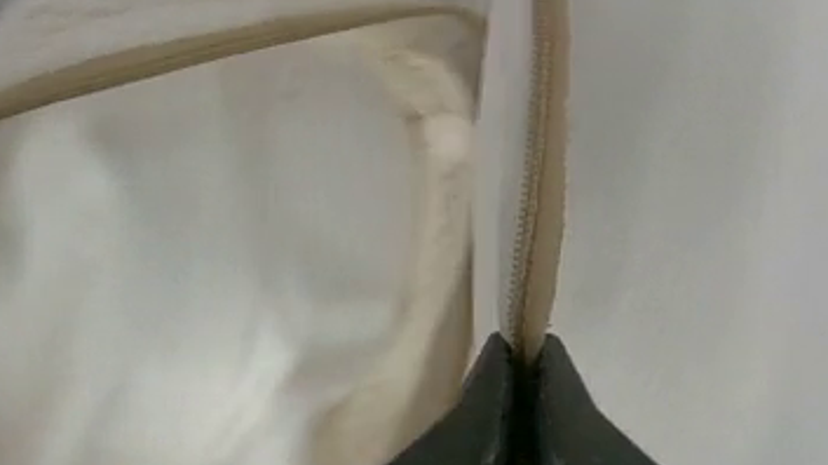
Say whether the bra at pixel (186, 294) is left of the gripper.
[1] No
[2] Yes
2
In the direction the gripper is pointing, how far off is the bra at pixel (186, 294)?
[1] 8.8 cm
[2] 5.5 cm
1
